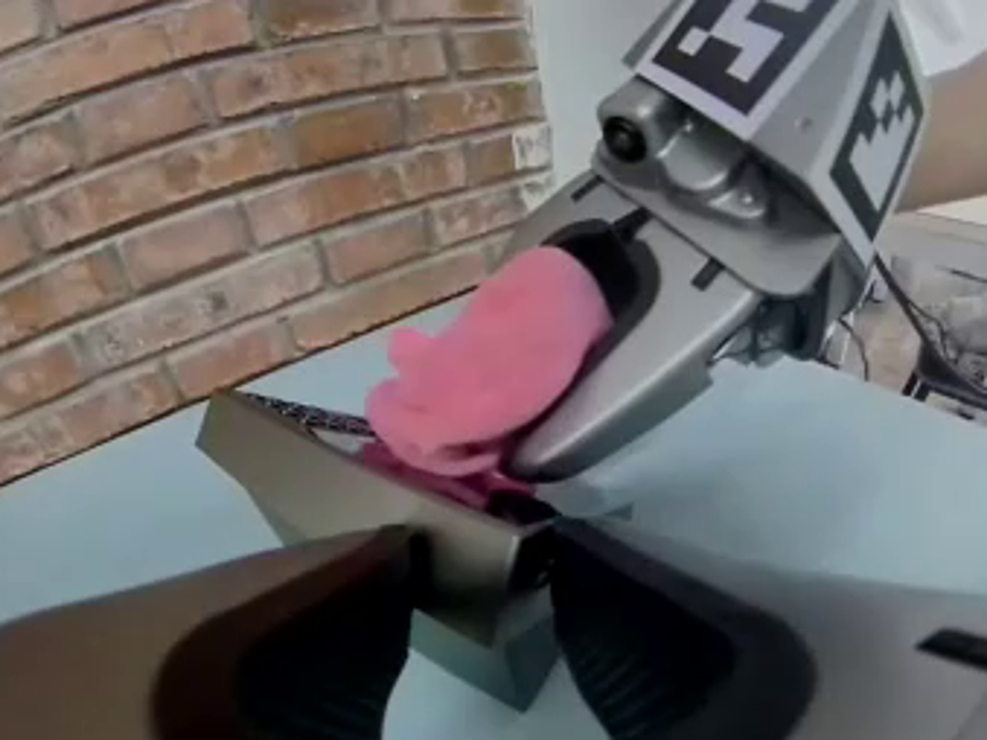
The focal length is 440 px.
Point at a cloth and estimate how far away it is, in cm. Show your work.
Location: (481, 374)
Edges: (450, 324), (547, 413)
Span in the image = √((547 - 450)² + (413 - 324)²) = 132 px
Physical span ≈ 4.0 cm
Distance from the camera = focal length · physical span / span in the image = 440 · 4.0 / 132 = 13.3 cm
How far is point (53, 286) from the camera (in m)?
0.30
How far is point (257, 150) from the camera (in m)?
0.36
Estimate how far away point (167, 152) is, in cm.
32.3
